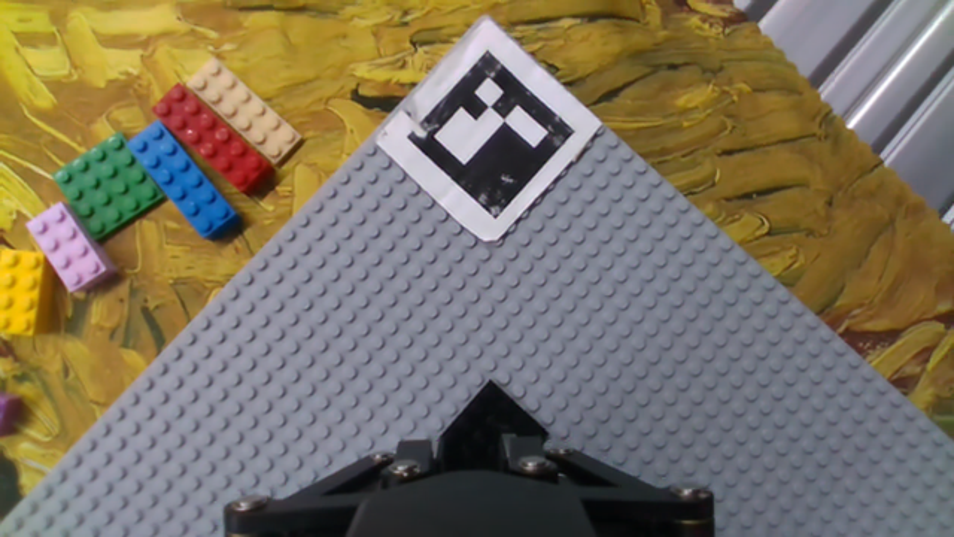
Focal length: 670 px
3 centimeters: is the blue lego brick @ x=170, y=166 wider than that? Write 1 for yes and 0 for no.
0
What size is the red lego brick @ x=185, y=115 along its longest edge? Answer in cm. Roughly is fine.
I make the red lego brick @ x=185, y=115 about 5 centimeters.
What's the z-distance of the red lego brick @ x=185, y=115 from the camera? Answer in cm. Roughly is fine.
About 27 centimeters.
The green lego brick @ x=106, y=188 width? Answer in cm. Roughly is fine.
I'd put it at 3 centimeters.
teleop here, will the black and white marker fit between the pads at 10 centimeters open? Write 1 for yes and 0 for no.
1
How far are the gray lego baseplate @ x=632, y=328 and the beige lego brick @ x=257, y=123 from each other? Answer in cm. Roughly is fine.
It comes to 18 centimeters.
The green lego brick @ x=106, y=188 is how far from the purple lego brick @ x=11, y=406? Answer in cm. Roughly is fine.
Roughly 9 centimeters in a straight line.
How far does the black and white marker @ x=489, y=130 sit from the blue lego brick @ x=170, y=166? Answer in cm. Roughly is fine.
Looks like 13 centimeters.
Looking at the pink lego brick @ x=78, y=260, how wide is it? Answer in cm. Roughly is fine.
Around 2 centimeters across.
